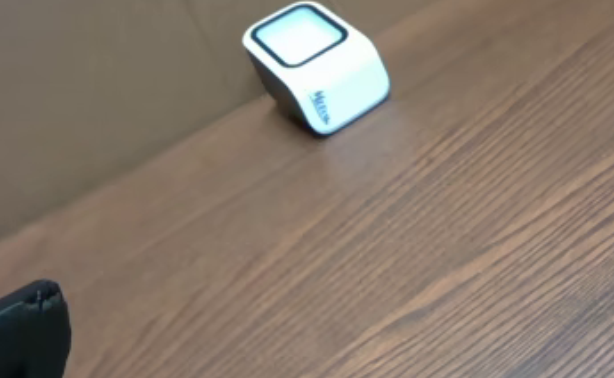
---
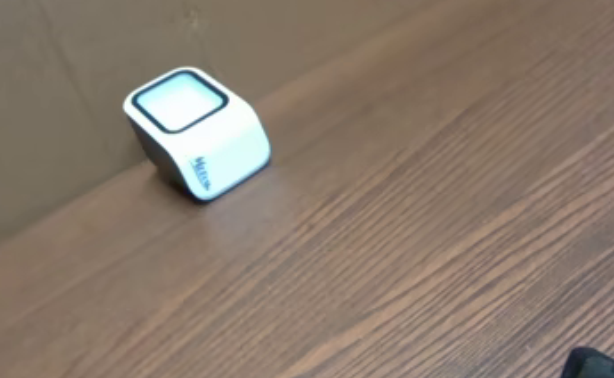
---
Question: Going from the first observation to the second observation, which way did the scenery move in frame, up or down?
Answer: down

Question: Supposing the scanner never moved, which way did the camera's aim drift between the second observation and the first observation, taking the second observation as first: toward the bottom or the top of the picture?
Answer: the bottom

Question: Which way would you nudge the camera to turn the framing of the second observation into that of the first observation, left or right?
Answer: left

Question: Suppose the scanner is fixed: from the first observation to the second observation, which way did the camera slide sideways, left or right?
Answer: right

